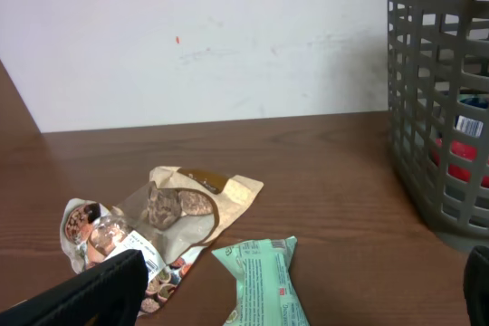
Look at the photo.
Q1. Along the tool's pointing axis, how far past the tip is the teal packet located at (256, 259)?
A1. about 11.8 cm

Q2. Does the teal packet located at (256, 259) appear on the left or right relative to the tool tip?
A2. left

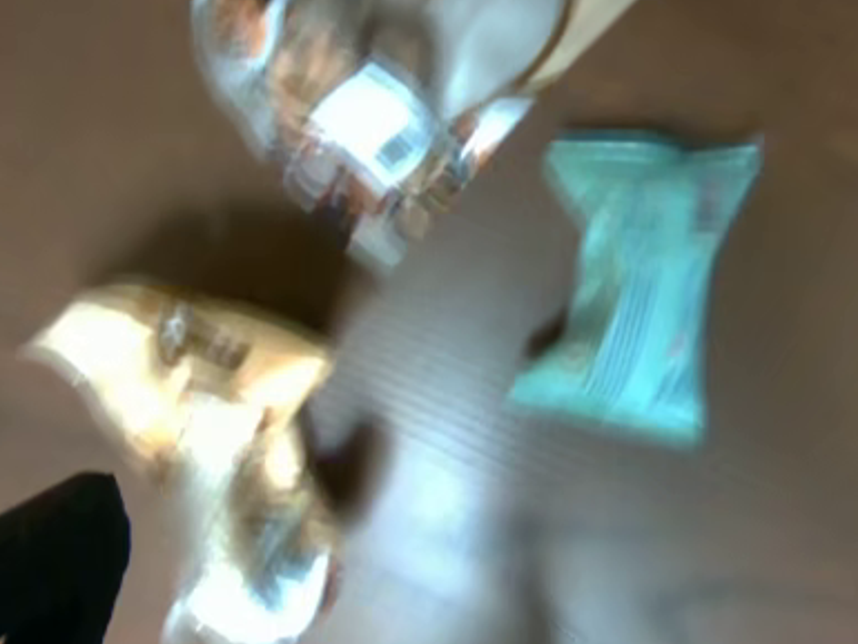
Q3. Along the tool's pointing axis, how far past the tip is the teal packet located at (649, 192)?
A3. about 20.2 cm

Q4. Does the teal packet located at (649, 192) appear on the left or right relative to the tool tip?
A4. right

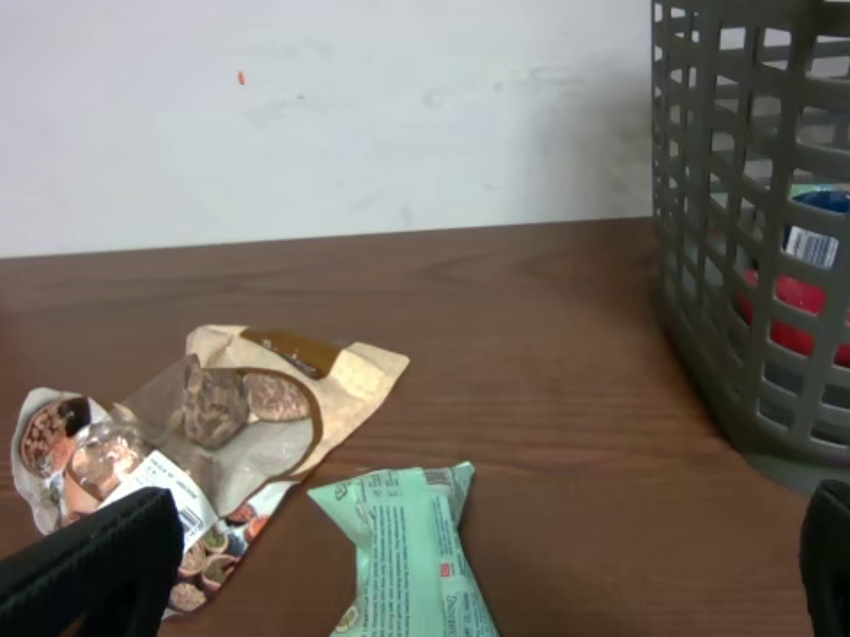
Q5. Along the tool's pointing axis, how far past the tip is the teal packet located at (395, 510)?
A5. about 11.6 cm

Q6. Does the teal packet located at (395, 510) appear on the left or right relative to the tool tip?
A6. left

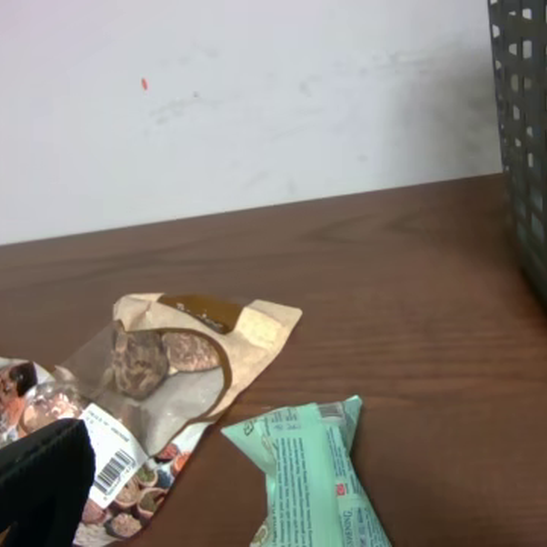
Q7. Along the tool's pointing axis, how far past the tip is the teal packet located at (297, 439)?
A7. about 11.7 cm

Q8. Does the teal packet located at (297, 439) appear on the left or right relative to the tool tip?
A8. left

